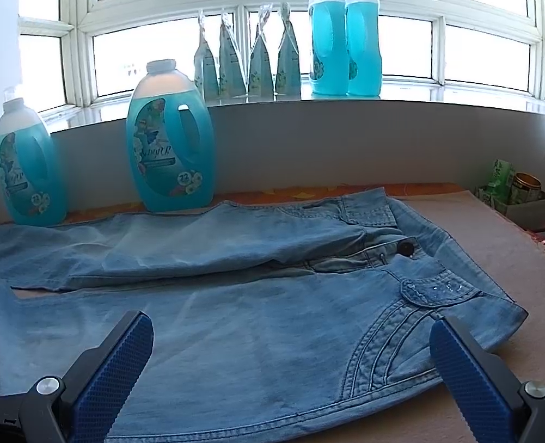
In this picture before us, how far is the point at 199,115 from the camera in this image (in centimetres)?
57.3

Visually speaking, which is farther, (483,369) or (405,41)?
(405,41)

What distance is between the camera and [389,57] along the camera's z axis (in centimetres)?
137.0

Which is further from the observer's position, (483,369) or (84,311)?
(84,311)

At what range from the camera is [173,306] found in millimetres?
365

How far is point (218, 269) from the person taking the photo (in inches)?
16.11

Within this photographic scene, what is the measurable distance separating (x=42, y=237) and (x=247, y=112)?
1.537 ft

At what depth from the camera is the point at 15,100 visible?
48.3cm

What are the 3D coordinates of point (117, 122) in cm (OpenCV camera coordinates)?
(-31.8, -20.1, 61.5)

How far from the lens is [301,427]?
21.6 centimetres

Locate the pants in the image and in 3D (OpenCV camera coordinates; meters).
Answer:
(233, 313), at (-0.043, 0.099, 0.352)

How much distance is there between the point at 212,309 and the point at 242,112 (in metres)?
0.417

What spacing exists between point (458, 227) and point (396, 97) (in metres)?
0.329

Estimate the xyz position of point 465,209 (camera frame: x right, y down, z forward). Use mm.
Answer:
(376, -23, 581)

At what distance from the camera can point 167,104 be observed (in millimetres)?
547

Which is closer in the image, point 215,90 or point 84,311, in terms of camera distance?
point 84,311

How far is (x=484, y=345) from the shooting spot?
24.9cm

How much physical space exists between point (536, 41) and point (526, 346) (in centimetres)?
194.8
